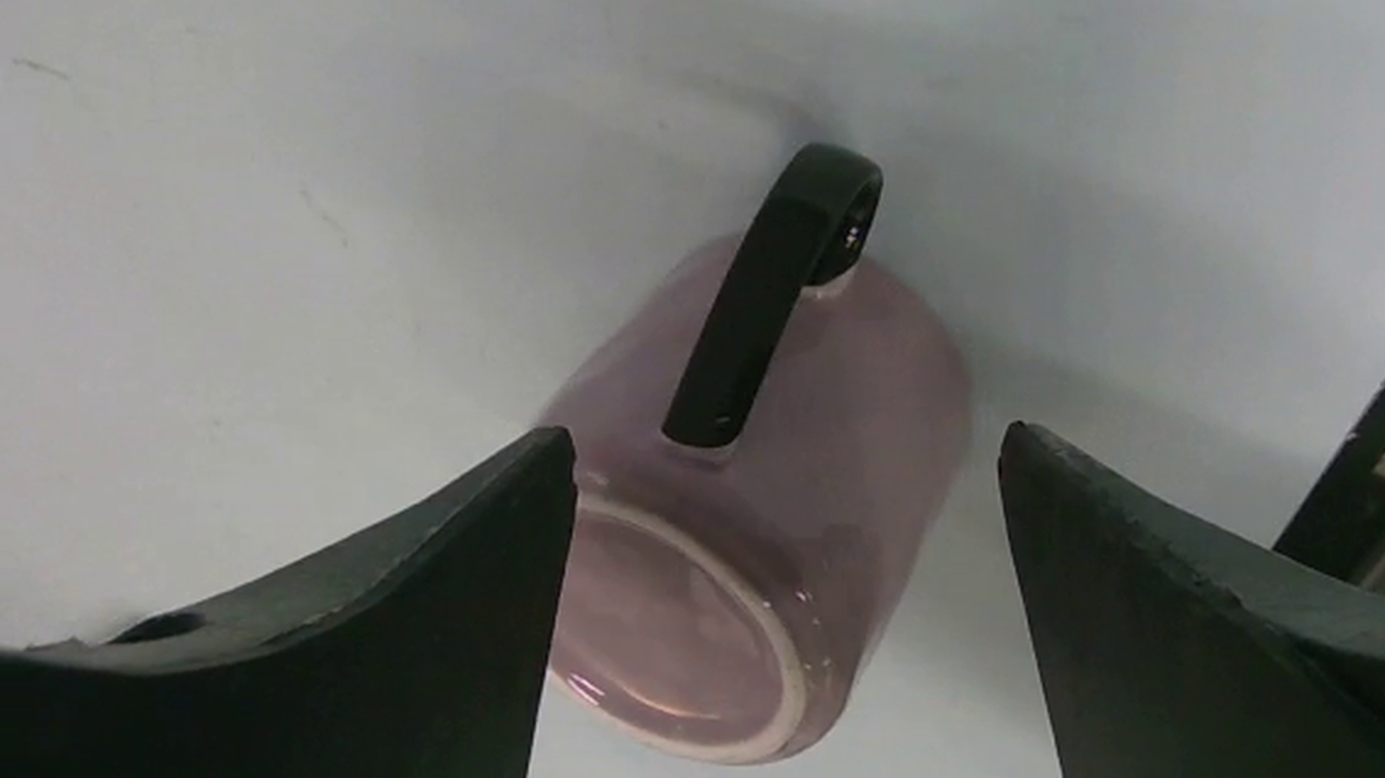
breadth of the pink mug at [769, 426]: 0.077 m
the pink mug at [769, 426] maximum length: 0.124 m
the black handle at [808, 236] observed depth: 0.175 m
